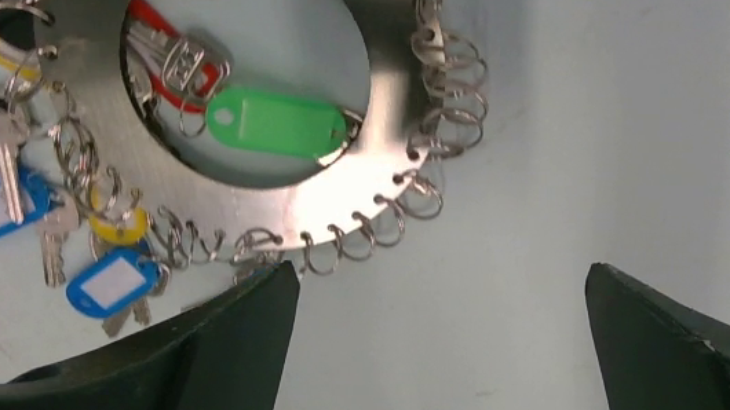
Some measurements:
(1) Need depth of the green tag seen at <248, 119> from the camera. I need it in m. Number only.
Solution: 0.195
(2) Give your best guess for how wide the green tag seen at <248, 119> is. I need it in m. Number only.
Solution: 0.022
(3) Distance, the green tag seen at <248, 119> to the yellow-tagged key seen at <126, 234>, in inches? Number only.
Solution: 3.2
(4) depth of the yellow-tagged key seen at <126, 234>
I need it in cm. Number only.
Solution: 22.5
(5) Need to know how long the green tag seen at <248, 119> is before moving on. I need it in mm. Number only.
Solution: 50
